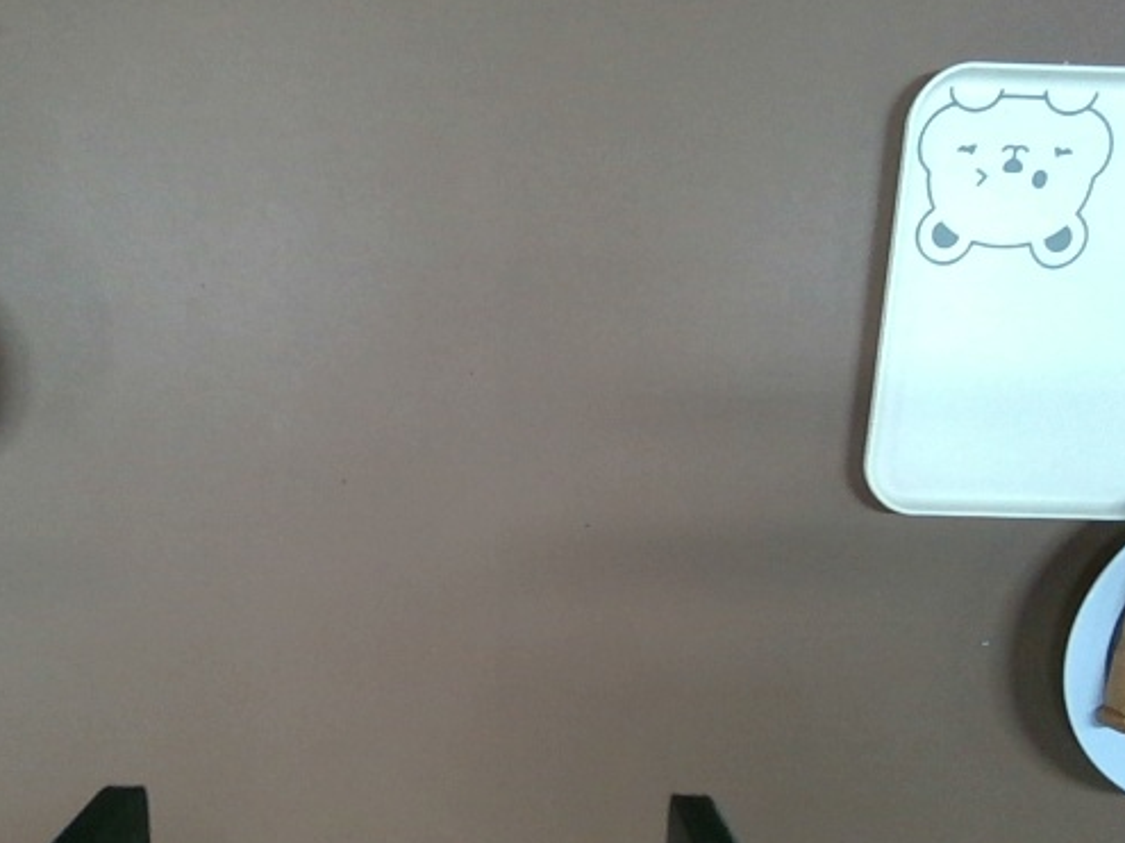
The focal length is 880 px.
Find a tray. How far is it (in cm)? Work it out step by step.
Position in the image: (1032, 339)
Edge pixels: (1025, 517), (1034, 67)
Size in the image = sqrt((1034 - 1025)^2 + (517 - 67)^2) = 450 px
Real size ≈ 26.9 cm
Depth = focal length * real size / size in the image = 880 * 26.9 / 450 = 52.6 cm
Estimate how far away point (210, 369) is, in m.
0.538
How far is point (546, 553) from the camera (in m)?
0.564
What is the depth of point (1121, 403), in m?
0.548
